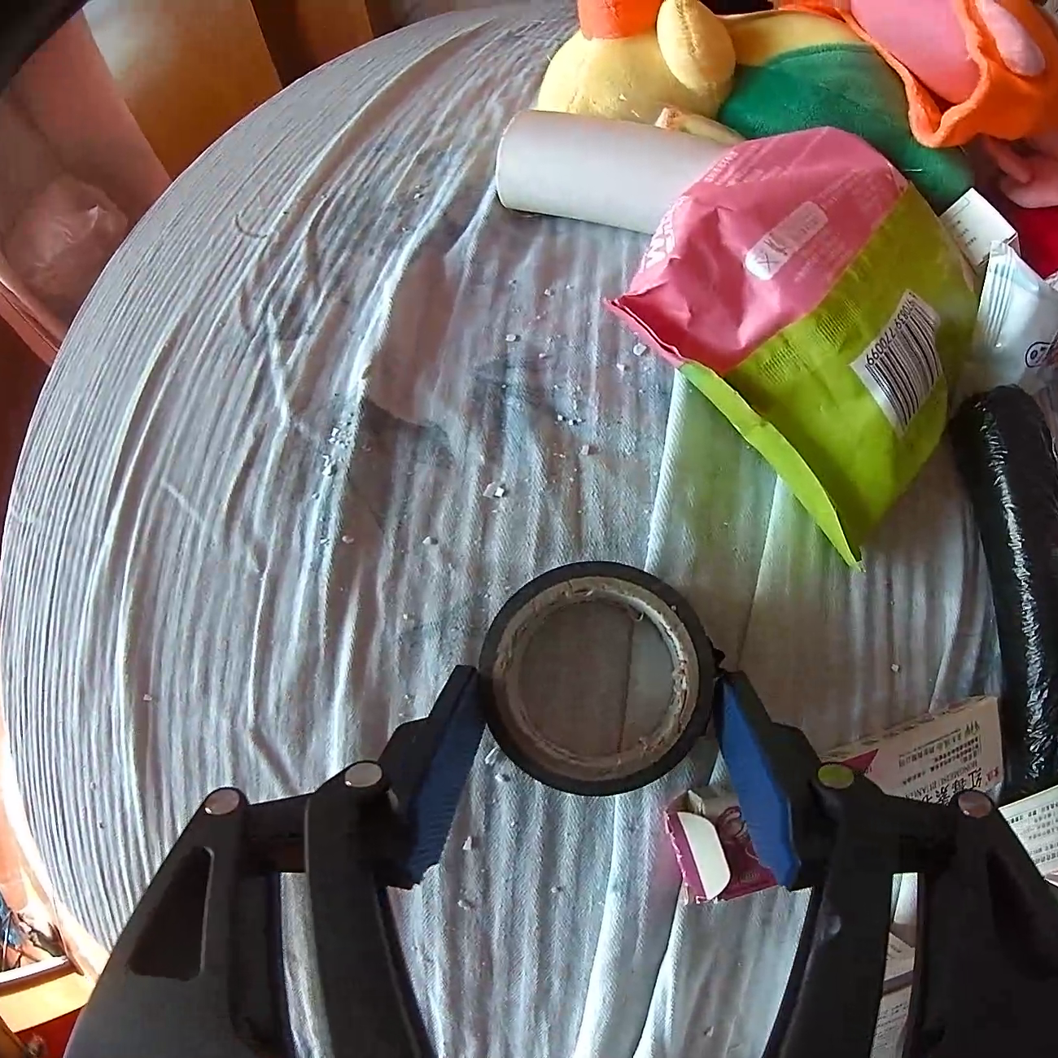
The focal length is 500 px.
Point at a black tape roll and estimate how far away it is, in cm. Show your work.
Position in the image: (596, 676)
Opposite edges: (481, 650), (711, 707)
Apparent size = sqrt((711 - 481)^2 + (707 - 650)^2) = 237 px
True size: about 5.6 cm
Depth = focal length * true size / apparent size = 500 * 5.6 / 237 = 11.8 cm
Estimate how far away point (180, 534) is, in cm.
13.5
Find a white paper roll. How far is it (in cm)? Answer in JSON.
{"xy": [596, 172], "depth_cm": 13.9}
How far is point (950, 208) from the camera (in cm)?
13.5
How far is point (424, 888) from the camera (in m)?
0.11
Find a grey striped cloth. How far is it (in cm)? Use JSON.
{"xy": [271, 489], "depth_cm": 13.9}
